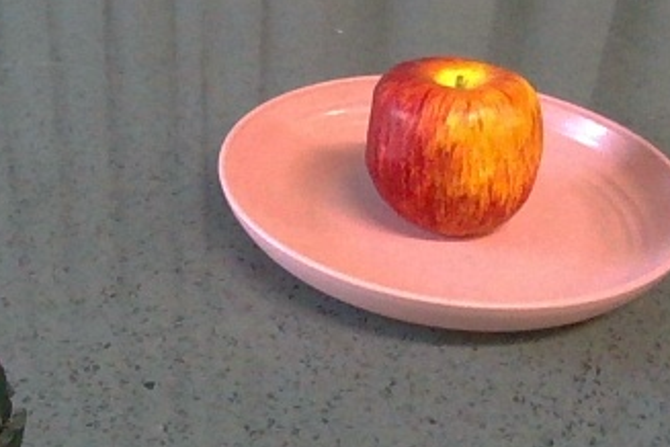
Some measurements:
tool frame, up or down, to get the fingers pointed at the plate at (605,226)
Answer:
The gripper should go down.
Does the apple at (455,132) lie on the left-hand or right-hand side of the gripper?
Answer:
Right for the apple at (455,132).
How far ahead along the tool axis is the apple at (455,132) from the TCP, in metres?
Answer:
Something like 0.186 metres.
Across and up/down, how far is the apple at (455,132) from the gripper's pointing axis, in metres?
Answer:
Move 0.059 metres right and 0.057 metres down.
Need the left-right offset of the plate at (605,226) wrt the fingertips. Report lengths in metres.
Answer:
Probably 0.132 metres right.
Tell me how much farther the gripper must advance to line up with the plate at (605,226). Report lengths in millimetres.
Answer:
About 209 millimetres, forward only.
